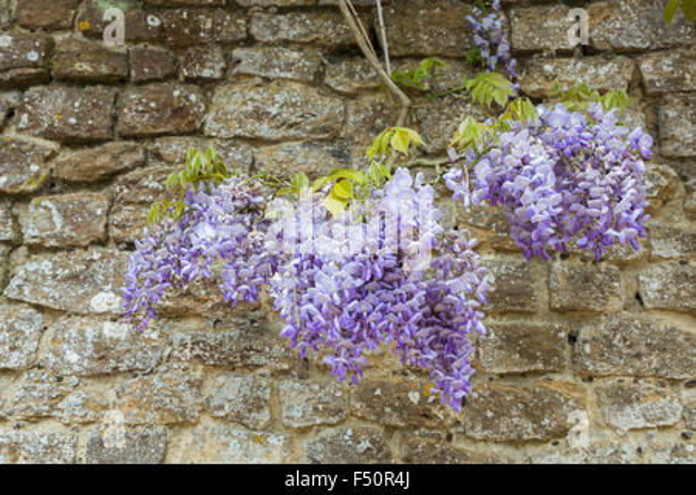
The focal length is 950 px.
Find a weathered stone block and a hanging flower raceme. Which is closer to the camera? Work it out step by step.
Weathered stone block: pixel (272, 112), depth ≈ 203.8 cm
Hanging flower raceme: pixel (562, 180), depth ≈ 157.5 cm
Depths: 157.5 < 203.8
Answer: hanging flower raceme
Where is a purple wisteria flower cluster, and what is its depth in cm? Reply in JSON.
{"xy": [331, 274], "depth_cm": 146.7}
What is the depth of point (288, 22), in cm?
206.3
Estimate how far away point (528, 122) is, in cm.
160.6
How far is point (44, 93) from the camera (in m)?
2.033
